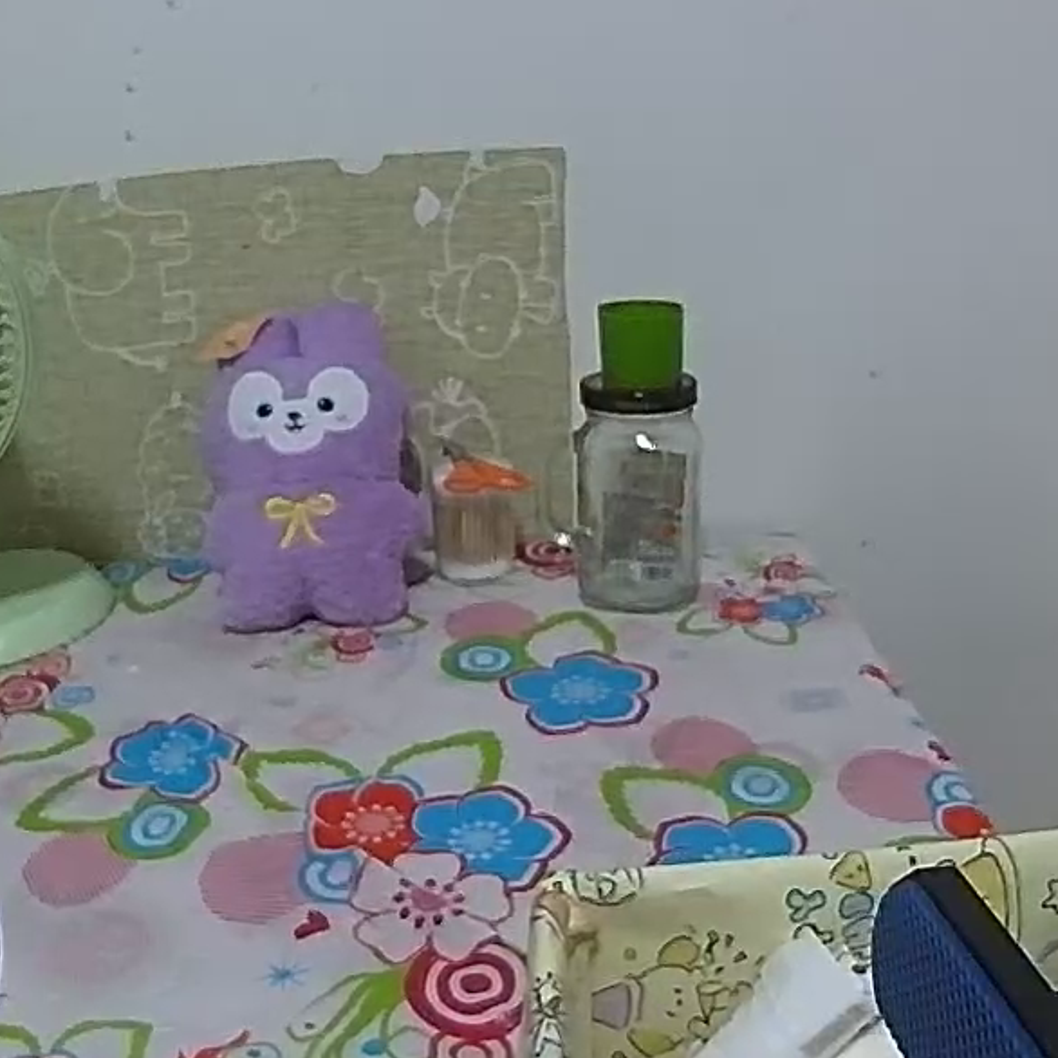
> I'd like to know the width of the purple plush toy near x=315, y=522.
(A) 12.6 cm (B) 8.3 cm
(A)
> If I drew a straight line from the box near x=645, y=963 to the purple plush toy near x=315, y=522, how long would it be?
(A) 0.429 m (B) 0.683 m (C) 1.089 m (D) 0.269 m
(A)
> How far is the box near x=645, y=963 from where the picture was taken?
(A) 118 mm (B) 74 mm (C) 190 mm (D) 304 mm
(D)
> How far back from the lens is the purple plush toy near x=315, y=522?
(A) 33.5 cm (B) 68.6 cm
(B)
